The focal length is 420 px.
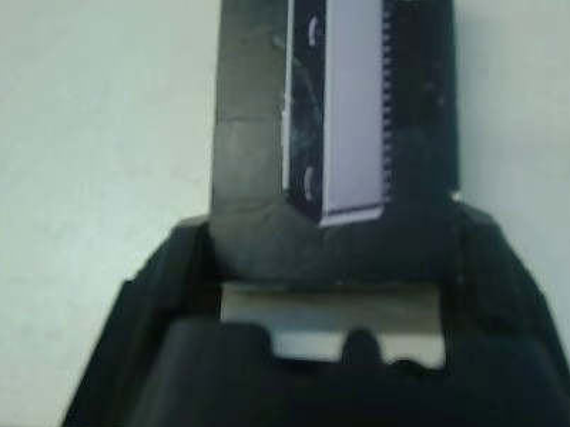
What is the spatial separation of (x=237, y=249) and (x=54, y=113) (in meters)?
0.098

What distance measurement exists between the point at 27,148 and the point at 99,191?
32 millimetres

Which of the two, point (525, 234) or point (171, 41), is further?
point (171, 41)

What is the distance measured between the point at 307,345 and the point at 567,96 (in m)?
0.113

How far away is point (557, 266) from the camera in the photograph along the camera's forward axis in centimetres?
10.7

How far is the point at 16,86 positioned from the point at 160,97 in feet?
0.176

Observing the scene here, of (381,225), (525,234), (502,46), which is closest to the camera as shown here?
(381,225)

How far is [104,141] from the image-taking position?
146 mm

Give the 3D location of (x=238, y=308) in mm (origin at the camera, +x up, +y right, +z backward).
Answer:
(-25, -12, -113)

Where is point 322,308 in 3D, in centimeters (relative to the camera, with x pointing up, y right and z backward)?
(-2.5, 1.0, -10.9)

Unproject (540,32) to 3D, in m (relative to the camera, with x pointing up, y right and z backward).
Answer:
(0.062, 0.087, -0.141)

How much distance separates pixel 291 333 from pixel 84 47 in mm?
130

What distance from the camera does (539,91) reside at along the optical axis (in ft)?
0.429

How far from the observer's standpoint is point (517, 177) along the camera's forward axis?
4.70 inches

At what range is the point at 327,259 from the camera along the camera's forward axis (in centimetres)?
9.0

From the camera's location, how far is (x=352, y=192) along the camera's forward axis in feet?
0.306

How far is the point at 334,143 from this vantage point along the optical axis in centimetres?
9.7

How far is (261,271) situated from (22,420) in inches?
3.05

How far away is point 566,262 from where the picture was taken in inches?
4.20

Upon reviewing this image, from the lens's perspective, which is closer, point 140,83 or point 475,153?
point 475,153

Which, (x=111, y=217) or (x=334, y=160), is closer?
(x=334, y=160)

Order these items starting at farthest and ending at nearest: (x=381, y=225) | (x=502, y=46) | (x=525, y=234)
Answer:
(x=502, y=46)
(x=525, y=234)
(x=381, y=225)

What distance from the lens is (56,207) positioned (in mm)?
138
